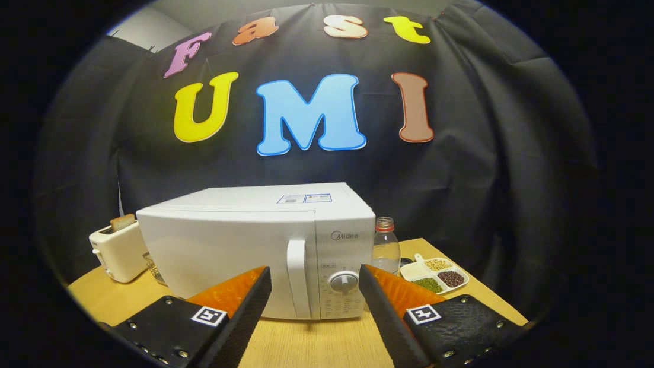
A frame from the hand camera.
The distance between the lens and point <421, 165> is 58 centimeters.
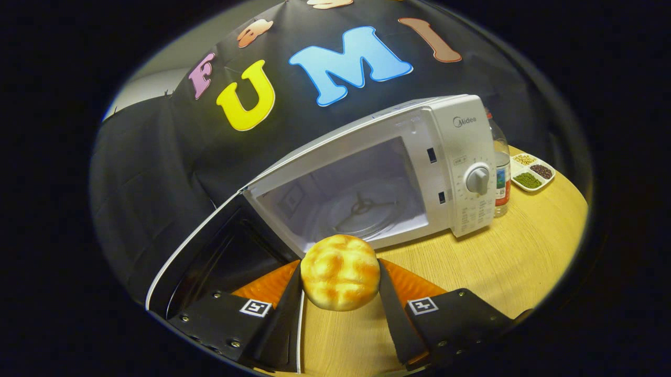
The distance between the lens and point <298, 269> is 12 centimeters.
